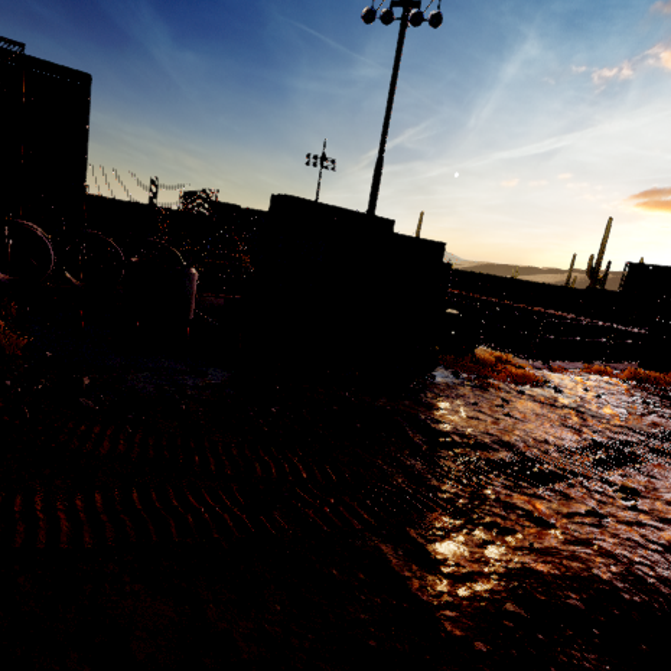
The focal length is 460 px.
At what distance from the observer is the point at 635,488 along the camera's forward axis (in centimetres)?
548

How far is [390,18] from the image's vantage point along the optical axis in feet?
54.3

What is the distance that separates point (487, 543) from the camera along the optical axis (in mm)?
4008

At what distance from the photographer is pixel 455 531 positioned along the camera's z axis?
4.12 metres

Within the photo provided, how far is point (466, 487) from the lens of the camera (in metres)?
4.90

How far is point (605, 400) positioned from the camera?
1028 cm

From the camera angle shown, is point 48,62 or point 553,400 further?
point 48,62

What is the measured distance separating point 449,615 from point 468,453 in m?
2.99

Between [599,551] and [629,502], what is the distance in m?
1.66

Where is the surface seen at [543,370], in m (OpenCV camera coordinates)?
(5.65, 0.96, 12.76)

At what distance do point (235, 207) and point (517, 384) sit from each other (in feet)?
134

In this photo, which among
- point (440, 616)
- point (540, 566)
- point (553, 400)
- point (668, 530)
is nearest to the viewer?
point (440, 616)

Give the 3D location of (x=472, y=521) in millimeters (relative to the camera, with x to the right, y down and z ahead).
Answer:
(1277, 1742, 4321)

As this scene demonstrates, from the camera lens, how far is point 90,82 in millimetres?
33276

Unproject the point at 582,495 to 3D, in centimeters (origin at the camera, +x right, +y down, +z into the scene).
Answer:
(271, 177, 514)

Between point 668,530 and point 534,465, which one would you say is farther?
point 534,465

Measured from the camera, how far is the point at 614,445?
22.7 ft

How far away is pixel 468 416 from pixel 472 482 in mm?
2387

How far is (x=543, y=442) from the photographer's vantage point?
21.7 ft

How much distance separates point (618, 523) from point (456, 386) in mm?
4887

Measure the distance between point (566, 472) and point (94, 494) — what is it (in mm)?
5127

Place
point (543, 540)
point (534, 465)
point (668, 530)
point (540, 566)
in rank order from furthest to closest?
1. point (534, 465)
2. point (668, 530)
3. point (543, 540)
4. point (540, 566)
